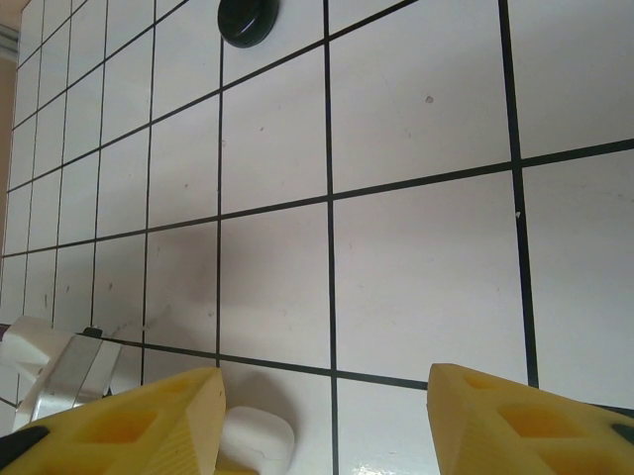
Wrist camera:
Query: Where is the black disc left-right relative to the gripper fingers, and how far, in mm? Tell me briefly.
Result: 49 mm to the left, roughly.
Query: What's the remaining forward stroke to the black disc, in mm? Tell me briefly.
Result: Approximately 233 mm.
